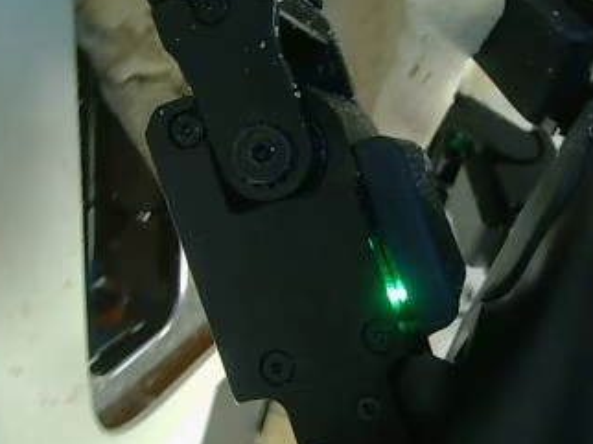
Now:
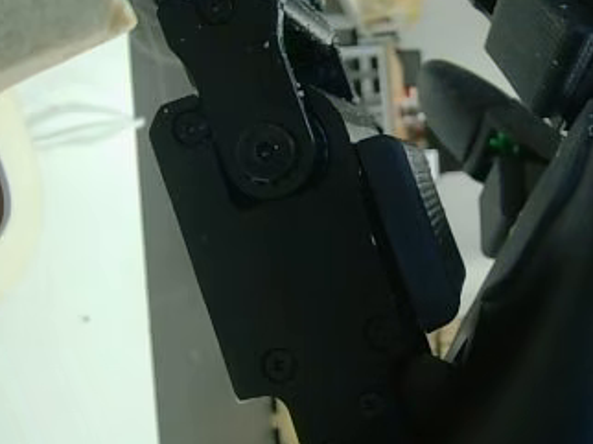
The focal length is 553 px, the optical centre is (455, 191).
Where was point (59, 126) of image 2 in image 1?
hidden
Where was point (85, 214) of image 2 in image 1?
hidden
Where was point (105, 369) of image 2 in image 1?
hidden
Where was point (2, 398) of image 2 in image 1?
hidden
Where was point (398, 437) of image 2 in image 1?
on the gripper
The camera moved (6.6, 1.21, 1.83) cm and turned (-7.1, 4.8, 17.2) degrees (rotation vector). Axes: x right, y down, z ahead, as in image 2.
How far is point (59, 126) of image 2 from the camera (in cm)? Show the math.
In image 1: hidden, so can't triangulate
Depth by eye ≈ 41.8 cm
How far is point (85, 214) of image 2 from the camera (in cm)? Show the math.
In image 1: hidden, so can't triangulate
Depth by eye ≈ 45.3 cm
